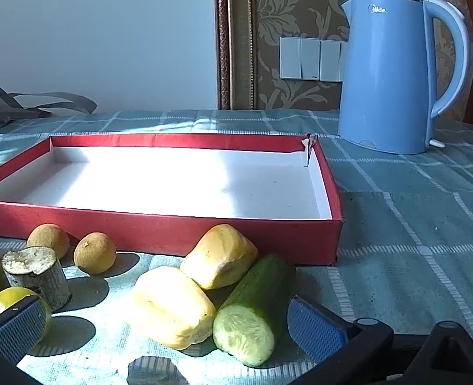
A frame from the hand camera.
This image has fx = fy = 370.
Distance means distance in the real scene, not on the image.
the spot at pixel column 94, row 41–the spot at pixel column 247, row 185 distance - 23.9 inches.
camera depth of the blue kettle near column 392, row 75 - 18.8 inches.
sensor-to-spot at pixel column 364, row 132 distance - 20.3 inches.
